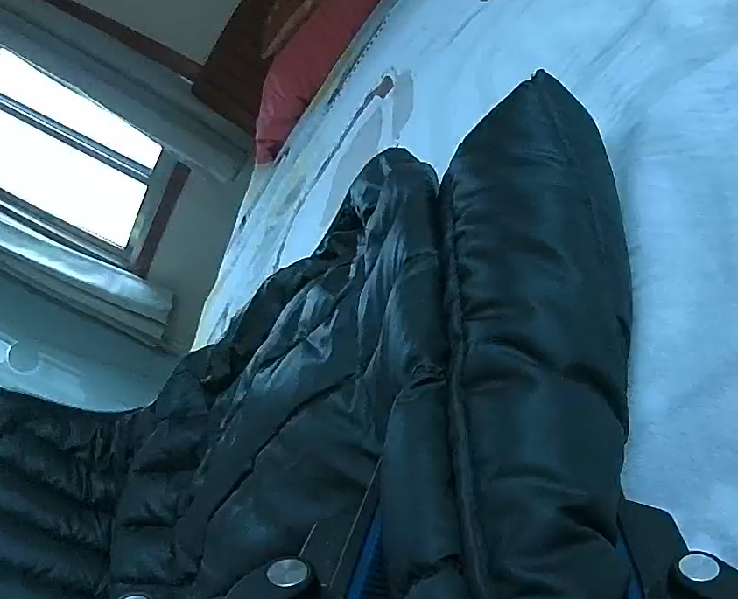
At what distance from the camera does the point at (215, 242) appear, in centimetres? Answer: From the viewpoint of this photo, the point at (215, 242) is 229.8 centimetres away.
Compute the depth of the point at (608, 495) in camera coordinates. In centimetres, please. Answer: The camera is separated from the point at (608, 495) by 8.0 centimetres.
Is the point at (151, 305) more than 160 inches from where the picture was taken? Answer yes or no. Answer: No
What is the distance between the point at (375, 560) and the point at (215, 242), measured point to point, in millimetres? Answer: The point at (375, 560) and the point at (215, 242) are 2335 millimetres apart.
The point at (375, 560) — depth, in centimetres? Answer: Measured from the camera, the point at (375, 560) is 8.4 centimetres away.
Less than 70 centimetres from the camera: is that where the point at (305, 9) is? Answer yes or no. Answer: No
